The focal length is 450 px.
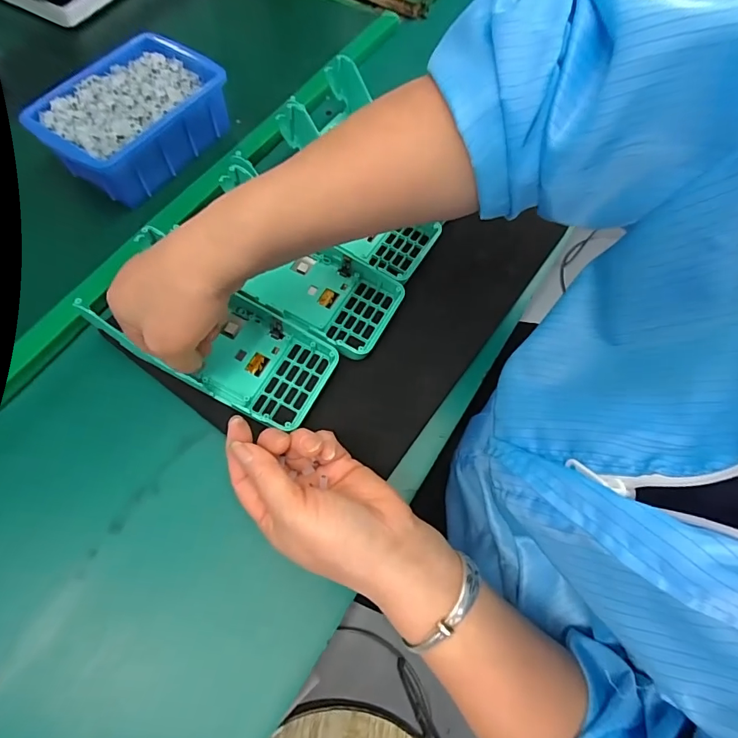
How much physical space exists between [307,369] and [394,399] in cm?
7.2

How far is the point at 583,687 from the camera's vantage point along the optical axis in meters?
0.249

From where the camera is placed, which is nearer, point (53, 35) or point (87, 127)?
point (87, 127)

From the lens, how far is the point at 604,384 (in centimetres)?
23.9

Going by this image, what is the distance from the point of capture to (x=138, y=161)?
365mm

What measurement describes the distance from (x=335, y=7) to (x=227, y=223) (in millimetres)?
456

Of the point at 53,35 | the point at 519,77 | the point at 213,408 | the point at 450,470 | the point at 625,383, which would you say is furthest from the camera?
the point at 53,35

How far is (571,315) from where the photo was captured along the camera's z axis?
0.280 metres

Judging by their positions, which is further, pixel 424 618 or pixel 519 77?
pixel 424 618

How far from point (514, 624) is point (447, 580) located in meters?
0.050

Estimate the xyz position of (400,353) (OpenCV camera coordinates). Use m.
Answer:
(0.025, -0.012, 0.362)

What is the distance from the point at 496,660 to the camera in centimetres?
23.7

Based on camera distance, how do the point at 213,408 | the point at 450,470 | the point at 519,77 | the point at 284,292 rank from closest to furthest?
the point at 519,77 < the point at 213,408 < the point at 284,292 < the point at 450,470

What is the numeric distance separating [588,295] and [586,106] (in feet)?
0.355

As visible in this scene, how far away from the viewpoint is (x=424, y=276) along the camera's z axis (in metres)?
0.373

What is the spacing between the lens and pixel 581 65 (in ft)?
0.661

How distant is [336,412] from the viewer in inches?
13.20

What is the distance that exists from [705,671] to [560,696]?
0.093 metres

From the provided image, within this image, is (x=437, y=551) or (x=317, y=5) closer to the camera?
(x=437, y=551)

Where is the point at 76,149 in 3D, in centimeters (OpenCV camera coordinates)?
(-22.5, -16.9, 34.4)

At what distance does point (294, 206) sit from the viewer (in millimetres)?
237

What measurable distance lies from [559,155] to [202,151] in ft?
1.100

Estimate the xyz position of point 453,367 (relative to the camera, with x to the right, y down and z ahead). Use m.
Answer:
(0.069, -0.001, 0.370)
